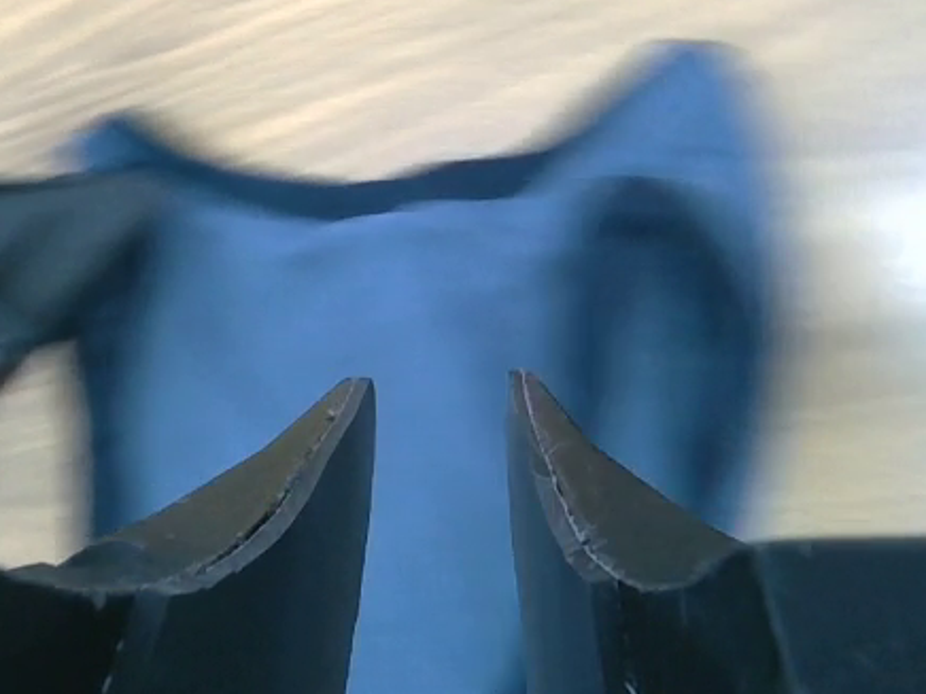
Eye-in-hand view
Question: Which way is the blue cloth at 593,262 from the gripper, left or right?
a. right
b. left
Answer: a

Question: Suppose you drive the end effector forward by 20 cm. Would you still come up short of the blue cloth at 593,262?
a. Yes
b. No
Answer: b

